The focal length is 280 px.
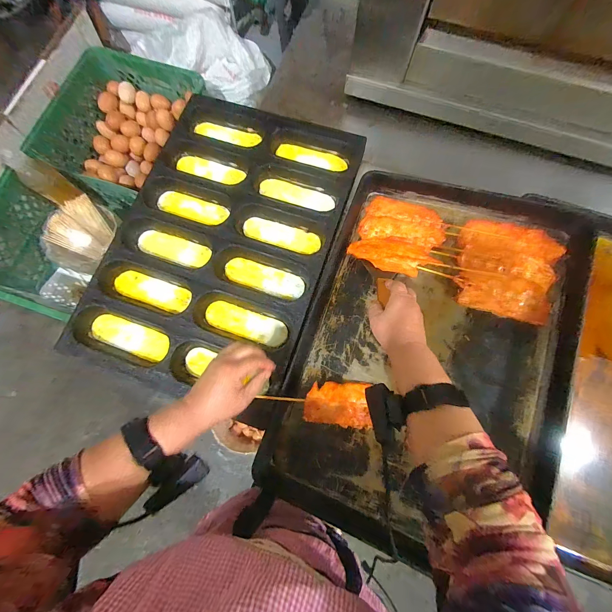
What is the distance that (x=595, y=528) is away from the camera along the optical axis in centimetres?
45.7

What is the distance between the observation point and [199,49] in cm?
92.9

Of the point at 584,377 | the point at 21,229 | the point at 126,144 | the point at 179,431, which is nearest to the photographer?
the point at 179,431

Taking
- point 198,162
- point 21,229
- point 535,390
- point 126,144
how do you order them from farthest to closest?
1. point 126,144
2. point 21,229
3. point 198,162
4. point 535,390

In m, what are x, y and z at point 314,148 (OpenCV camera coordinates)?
(0.019, -0.344, 0.604)

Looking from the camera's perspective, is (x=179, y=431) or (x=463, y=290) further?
(x=463, y=290)

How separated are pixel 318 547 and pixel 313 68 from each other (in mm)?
1000

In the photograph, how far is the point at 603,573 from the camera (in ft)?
1.43

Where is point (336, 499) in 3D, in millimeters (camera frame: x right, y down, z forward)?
(50, 313, 447)

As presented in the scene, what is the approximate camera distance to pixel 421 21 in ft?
1.68

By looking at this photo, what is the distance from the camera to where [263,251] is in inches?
20.97

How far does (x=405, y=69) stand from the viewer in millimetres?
589

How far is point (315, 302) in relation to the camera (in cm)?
50.3

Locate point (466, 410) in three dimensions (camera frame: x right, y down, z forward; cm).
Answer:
(17.0, 11.1, 29.4)

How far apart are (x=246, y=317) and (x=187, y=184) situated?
1.038 ft

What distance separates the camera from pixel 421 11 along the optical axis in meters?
0.50

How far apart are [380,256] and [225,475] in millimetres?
1117

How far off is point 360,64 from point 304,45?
229mm

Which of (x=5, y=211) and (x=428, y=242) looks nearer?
(x=428, y=242)

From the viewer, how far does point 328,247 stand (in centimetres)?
52.0

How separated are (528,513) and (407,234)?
0.44 m

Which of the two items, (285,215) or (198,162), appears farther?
(198,162)

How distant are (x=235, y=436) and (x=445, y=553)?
0.91 m
